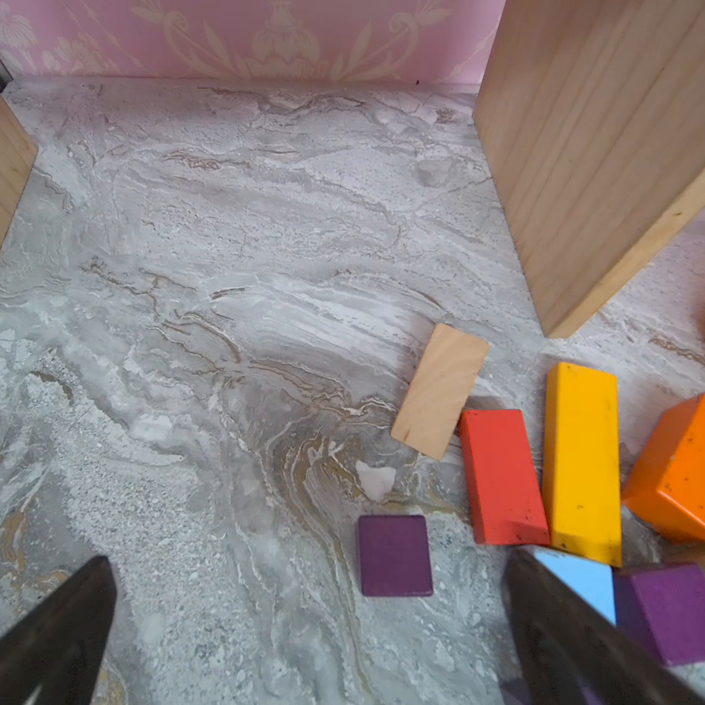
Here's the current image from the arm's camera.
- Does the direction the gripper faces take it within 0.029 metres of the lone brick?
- No
